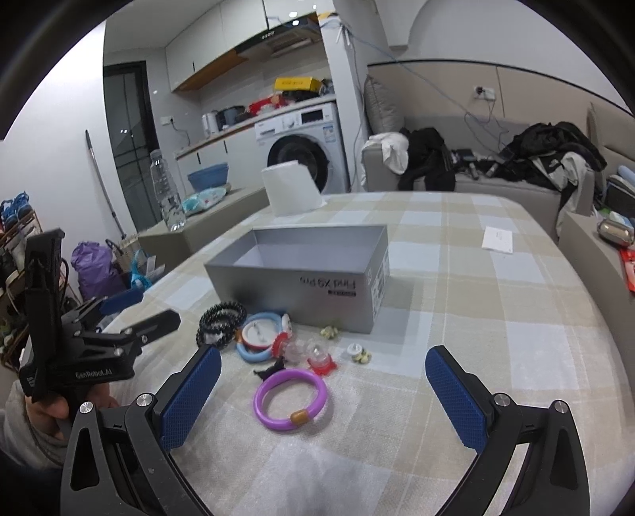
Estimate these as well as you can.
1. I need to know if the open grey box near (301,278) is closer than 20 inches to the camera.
yes
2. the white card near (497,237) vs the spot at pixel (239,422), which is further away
the white card near (497,237)
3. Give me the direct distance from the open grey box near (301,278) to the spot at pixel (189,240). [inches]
about 17.6 inches
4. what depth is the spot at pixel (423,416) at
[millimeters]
about 134 millimeters
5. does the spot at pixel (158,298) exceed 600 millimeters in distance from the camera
no
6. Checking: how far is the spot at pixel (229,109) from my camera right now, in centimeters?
about 159.1 centimeters
